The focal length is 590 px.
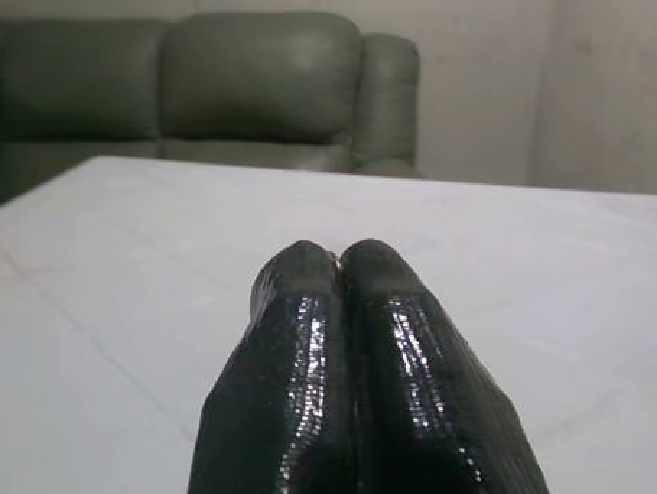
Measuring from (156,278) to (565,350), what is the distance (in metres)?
0.308

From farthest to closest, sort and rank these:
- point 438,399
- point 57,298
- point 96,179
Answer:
point 96,179, point 57,298, point 438,399

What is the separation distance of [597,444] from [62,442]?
275 millimetres

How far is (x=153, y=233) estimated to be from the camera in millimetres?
585

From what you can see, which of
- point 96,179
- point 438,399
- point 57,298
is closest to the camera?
point 438,399

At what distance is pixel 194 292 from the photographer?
0.452 metres

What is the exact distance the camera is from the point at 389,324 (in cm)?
7.2

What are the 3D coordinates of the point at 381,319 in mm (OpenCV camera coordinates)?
(6, 9, 73)

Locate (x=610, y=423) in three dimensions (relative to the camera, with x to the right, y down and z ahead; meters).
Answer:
(0.152, 0.096, 0.336)

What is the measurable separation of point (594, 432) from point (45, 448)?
0.286 meters

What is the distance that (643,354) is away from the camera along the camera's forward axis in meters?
0.408

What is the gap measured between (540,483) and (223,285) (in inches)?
16.43

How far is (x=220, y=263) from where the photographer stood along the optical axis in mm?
509

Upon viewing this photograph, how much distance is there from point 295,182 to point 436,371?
0.795 meters

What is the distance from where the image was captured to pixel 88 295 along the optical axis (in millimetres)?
441

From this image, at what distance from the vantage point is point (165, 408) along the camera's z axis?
322 millimetres

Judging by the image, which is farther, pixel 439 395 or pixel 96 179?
pixel 96 179

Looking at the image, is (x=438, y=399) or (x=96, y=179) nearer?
(x=438, y=399)

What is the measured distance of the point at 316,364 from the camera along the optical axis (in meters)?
0.066

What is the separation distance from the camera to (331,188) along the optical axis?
33.37 inches

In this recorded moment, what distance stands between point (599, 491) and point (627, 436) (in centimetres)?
5.2

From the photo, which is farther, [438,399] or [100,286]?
[100,286]

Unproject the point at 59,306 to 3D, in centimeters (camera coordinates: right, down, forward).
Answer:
(-19.9, 4.4, 42.2)
